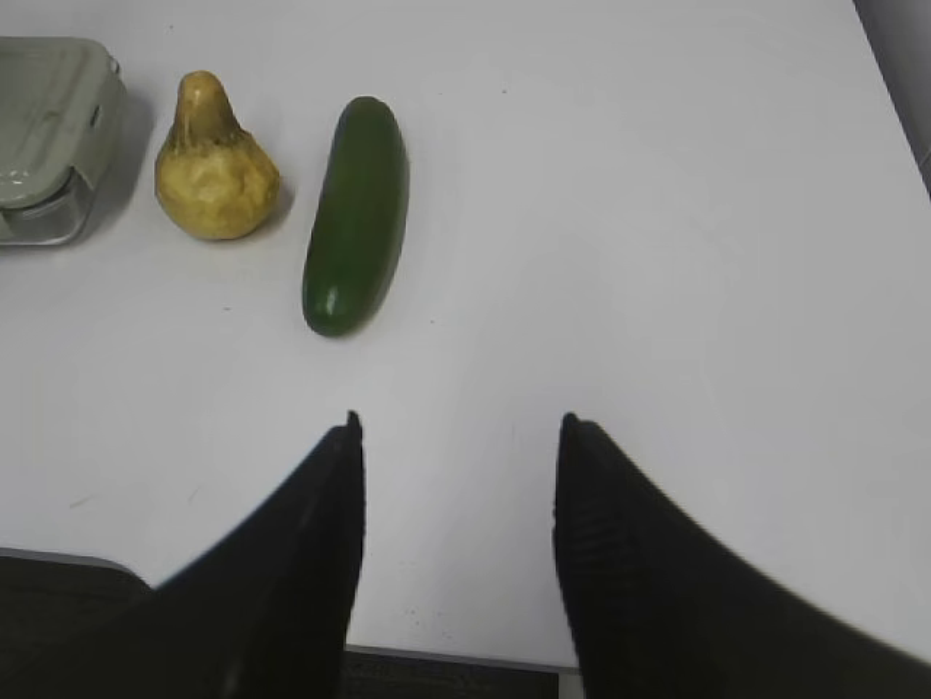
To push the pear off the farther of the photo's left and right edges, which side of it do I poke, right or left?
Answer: left
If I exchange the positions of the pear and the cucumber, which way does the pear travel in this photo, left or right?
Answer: right
